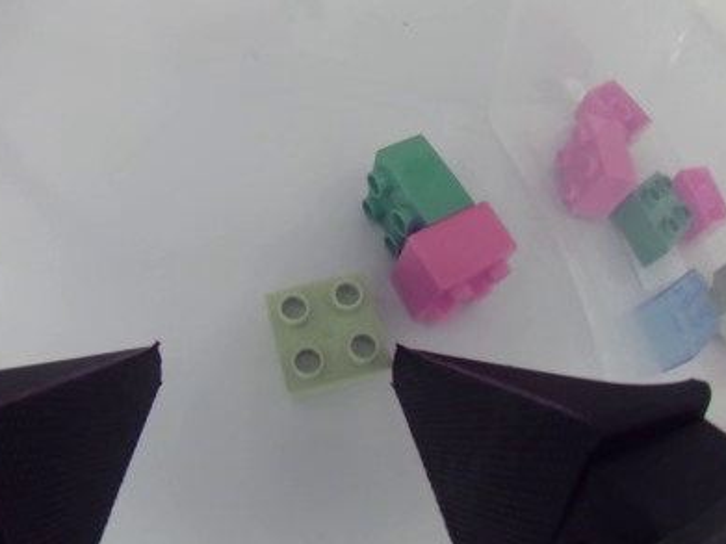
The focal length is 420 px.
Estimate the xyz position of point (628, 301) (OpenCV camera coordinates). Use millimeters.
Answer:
(118, 14, 160)

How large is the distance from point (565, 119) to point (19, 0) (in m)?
0.432

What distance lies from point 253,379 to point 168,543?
0.064 meters

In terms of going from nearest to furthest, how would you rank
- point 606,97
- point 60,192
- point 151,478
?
point 151,478
point 60,192
point 606,97

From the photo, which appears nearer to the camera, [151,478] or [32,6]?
[151,478]

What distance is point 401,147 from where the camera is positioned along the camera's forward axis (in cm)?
13.7

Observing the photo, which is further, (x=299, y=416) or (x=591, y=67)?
(x=591, y=67)

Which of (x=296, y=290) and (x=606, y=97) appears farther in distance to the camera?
(x=606, y=97)

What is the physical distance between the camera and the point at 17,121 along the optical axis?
16.3 cm

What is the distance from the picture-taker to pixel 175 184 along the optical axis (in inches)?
6.20

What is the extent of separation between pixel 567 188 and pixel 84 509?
0.631 feet

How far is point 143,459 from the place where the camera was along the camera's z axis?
0.115 m

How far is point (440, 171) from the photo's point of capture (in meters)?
0.135

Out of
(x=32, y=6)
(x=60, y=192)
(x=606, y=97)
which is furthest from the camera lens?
(x=32, y=6)

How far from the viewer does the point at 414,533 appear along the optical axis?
11.8 cm

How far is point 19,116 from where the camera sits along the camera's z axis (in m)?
0.165

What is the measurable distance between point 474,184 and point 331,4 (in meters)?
0.147

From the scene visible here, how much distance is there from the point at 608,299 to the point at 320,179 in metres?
0.132

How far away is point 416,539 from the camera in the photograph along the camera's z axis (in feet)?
0.384

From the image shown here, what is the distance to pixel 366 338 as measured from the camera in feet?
0.399

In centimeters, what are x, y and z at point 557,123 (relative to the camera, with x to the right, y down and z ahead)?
(10.6, -7.5, 19.7)

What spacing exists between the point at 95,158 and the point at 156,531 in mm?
158

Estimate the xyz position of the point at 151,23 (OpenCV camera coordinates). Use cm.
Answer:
(-12.4, -15.4, 20.2)
